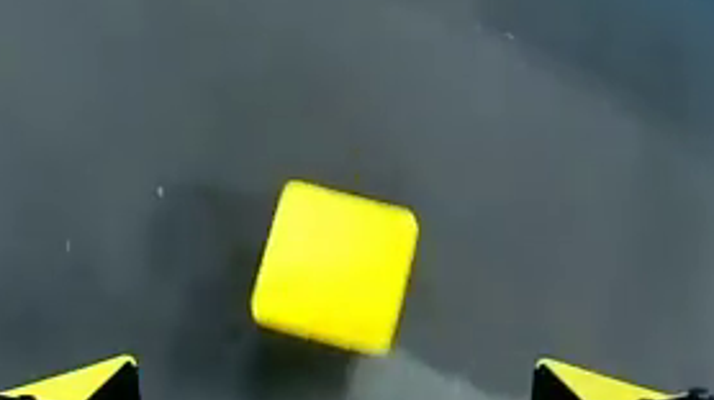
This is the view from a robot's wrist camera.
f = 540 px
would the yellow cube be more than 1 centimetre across yep
